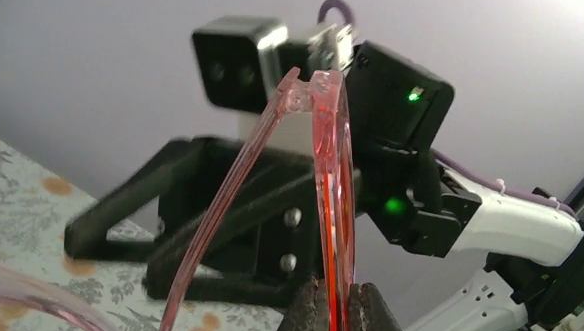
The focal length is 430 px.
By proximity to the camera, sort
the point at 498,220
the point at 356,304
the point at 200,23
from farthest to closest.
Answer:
the point at 200,23 → the point at 498,220 → the point at 356,304

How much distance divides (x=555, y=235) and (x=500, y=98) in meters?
0.346

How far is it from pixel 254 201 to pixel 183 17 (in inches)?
23.88

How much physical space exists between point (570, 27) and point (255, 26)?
642mm

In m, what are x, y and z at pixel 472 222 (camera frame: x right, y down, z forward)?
(0.143, 0.045, 0.332)

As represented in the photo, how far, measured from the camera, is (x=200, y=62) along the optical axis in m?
0.215

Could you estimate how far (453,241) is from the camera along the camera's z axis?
304 mm

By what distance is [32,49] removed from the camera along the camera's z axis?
754 mm

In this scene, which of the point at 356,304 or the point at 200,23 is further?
the point at 200,23

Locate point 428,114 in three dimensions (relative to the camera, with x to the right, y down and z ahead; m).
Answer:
(0.088, -0.033, 0.272)

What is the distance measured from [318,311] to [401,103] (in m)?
0.211

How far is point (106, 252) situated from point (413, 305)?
717 mm

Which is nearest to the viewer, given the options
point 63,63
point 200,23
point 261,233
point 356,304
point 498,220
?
point 356,304

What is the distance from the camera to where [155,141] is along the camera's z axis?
0.769m

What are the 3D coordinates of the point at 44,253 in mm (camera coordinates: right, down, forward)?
(-324, 115, 602)

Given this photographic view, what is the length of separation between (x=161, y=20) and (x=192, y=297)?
2.101ft

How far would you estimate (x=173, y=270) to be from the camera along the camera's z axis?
0.153 metres

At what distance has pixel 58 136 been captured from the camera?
788 mm

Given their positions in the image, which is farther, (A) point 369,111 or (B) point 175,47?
(B) point 175,47

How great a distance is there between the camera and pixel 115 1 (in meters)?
0.713

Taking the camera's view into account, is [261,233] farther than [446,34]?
No

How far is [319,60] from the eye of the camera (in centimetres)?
22.0

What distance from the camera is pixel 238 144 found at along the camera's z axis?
0.231 meters
